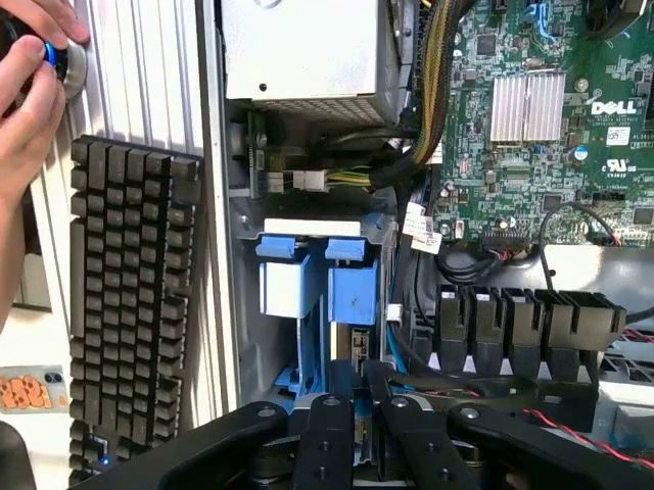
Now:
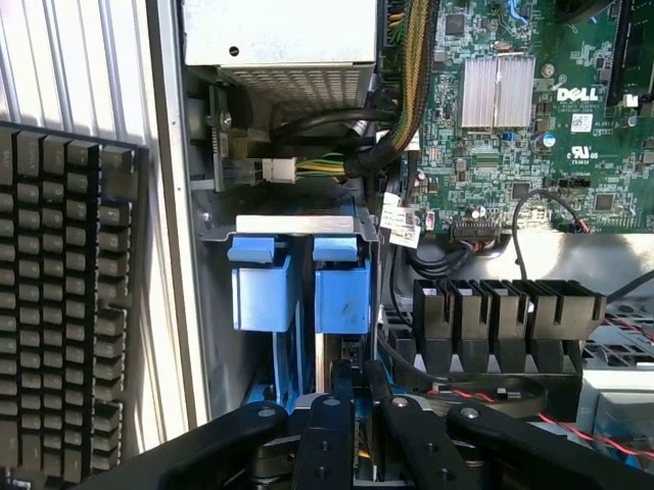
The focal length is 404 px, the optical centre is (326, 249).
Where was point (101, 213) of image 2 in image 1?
[170, 214]
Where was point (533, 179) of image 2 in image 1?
[566, 191]
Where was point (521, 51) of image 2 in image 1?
[552, 67]
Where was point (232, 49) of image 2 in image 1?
[261, 85]
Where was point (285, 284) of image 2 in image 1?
[303, 277]
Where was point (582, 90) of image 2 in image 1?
[619, 103]
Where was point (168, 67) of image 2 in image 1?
[212, 101]
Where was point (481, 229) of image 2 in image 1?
[511, 239]
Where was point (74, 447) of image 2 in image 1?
[141, 414]
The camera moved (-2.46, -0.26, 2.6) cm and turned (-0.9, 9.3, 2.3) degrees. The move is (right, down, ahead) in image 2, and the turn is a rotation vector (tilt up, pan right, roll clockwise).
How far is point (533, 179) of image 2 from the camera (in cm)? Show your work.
In image 1: (566, 191)
Lens distortion: small
With the camera's turn undone = (566, 191) rotated by (0.9, -9.3, -2.3) degrees = (483, 182)
Disparity in x = 483 - 533 = -50 px
Pixels from centre = 483 - 326 = 157 px
Depth = (focal length * move right - pixels from centre * move ahead) / disparity = (404 * (-2.46) - 157 * 2.6) / (-50) = (-993.84 - 408.2) / (-50) = -1402.04 / (-50) = 28.0 cm
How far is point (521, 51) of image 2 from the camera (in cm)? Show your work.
In image 1: (552, 67)
Lens distortion: small
With the camera's turn undone = (552, 67) rotated by (0.9, -9.3, -2.3) degrees = (467, 65)
Disparity in x = 467 - 521 = -54 px
Pixels from centre = 467 - 326 = 141 px
Depth = (focal length * move right - pixels from centre * move ahead) / disparity = (404 * (-2.46) - 141 * 2.6) / (-54) = (-993.84 - 366.6) / (-54) = -1360.44 / (-54) = 25.2 cm
